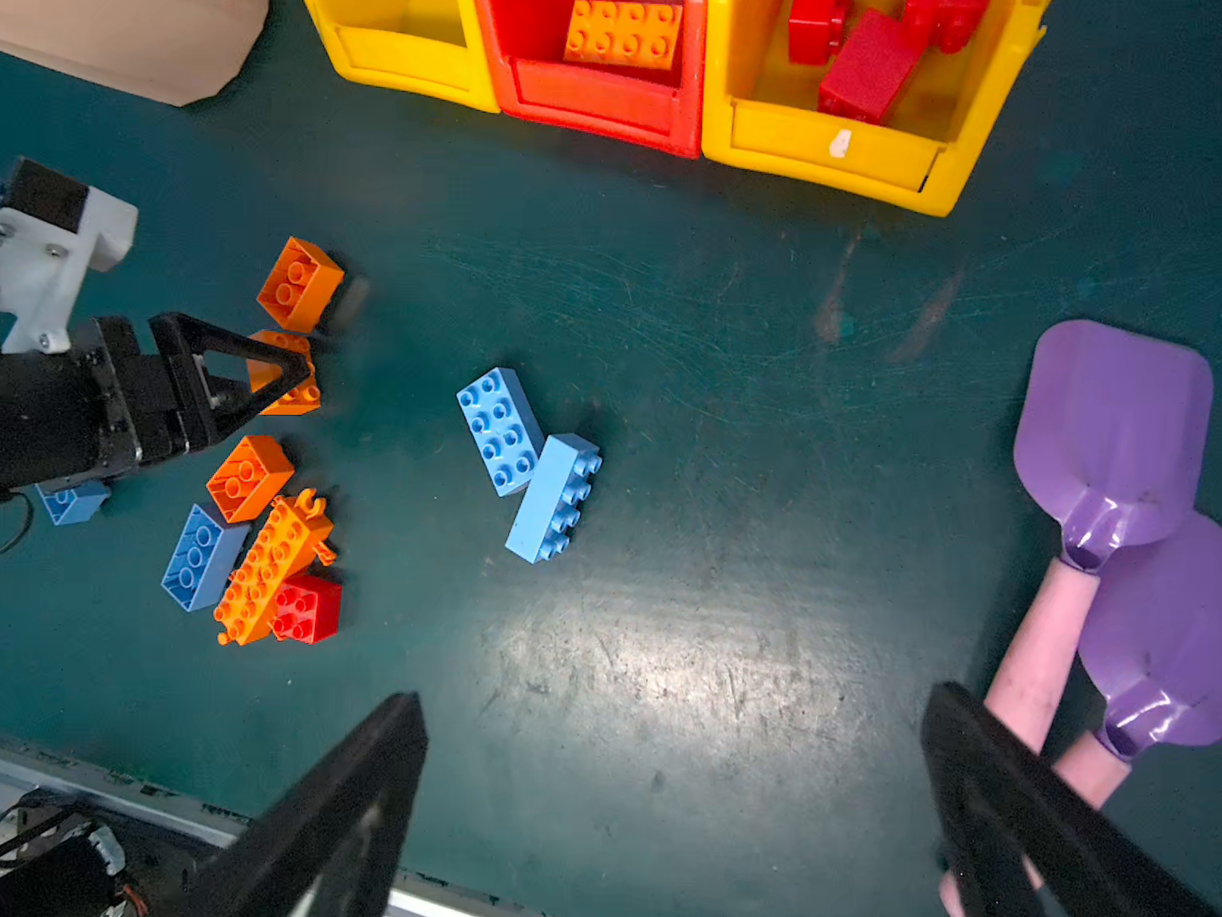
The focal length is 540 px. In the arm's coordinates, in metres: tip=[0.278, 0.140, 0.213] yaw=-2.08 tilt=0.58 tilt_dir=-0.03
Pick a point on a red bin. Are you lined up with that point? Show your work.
Red bin: pixel (597, 104)
Spot straight below the gripper: (755, 531)
Error right in the image ≈ -0.073 m
Error up in the image ≈ 0.208 m
Image right, in the arm's axes = (cos(yaw), sin(yaw)) = (cos(-2.08), sin(-2.08)) = (-0.487, -0.873)
Image up, in the arm's axes = (-sin(yaw), cos(yaw)) = (0.873, -0.487)
Move = error right × image right + error up × image up = -0.073 × (-0.487, -0.873) + 0.208 × (0.873, -0.487) = (0.217, -0.038) m
Goal = tip + move = (0.278, 0.140) + (0.217, -0.038) = (0.495, 0.102) m
Length of the move = √(0.217² + (-0.038)²) = 0.220 m
Lined up (within 0.02 m)? 0.220 ≥ 0.02, so no
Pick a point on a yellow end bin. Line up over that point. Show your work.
Yellow end bin: pixel (781, 137)
Spot straight below the gripper: (755, 531)
Error right in the image ≈ 0.018 m
Error up in the image ≈ 0.176 m
Image right, in the arm's axes = (cos(yaw), sin(yaw)) = (cos(-2.08), sin(-2.08)) = (-0.487, -0.873)
Image up, in the arm's axes = (-sin(yaw), cos(yaw)) = (0.873, -0.487)
Move = error right × image right + error up × image up = 0.018 × (-0.487, -0.873) + 0.176 × (0.873, -0.487) = (0.145, -0.101) m
Goal = tip + move = (0.278, 0.140) + (0.145, -0.101) = (0.423, 0.039) m
Length of the move = √(0.145² + (-0.101)²) = 0.177 m
Lined up to begin with (within 0.02 m)? 0.177 ≥ 0.02, so no
